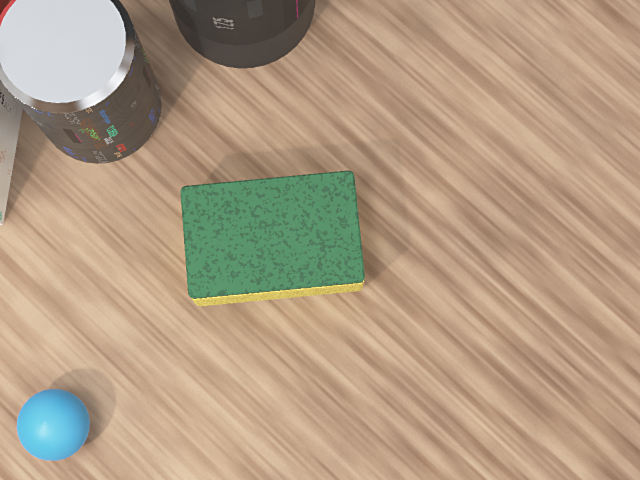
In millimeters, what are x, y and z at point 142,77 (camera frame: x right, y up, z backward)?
(-96, 88, -628)

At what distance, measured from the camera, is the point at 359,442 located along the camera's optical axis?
2.180 ft

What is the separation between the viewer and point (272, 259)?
0.65 metres

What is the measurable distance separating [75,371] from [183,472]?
0.09m

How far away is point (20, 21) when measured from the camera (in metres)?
0.60

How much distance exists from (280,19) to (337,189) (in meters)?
0.10

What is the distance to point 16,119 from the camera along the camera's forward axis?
692mm

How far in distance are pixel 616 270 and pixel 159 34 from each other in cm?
31.0

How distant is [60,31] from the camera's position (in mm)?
596

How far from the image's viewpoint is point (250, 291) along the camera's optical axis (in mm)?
644

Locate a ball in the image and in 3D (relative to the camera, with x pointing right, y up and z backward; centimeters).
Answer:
(53, 424), at (-14.4, -10.0, -62.8)

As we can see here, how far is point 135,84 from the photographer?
2.028ft

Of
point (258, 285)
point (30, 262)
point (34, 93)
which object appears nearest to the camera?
point (34, 93)

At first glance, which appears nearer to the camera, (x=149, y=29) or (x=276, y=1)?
(x=276, y=1)

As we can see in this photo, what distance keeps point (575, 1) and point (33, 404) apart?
40.2cm

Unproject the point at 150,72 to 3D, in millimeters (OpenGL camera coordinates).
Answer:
(-96, 95, -654)

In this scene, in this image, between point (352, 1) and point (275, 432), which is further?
point (352, 1)

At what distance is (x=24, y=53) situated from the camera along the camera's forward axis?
0.59 meters
